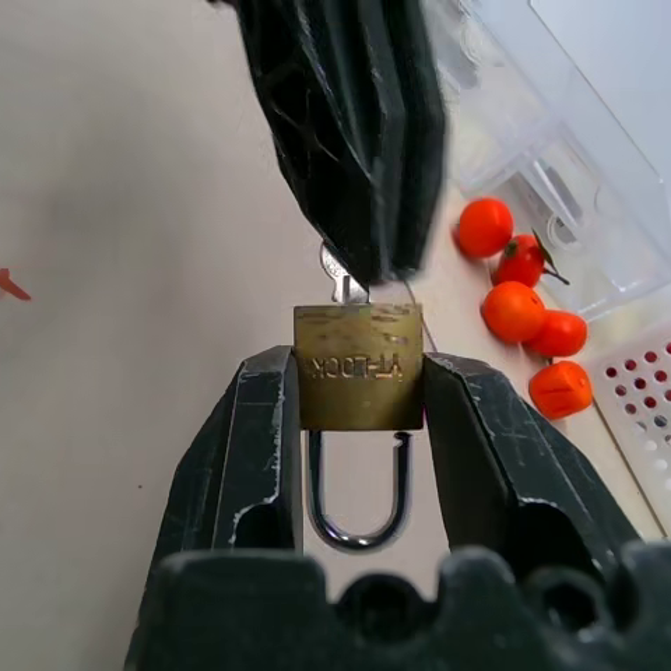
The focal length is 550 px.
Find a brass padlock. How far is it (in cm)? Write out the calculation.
Location: (358, 352)
Edges: (358, 305), (358, 429)
Size in pixels = 429 - 305 = 124 px
Real size ≈ 2.4 cm
Distance from the camera = focal length * real size / size in pixels = 550 * 2.4 / 124 = 10.6 cm
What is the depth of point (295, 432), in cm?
8.7
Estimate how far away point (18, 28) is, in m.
0.220
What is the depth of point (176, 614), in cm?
5.4
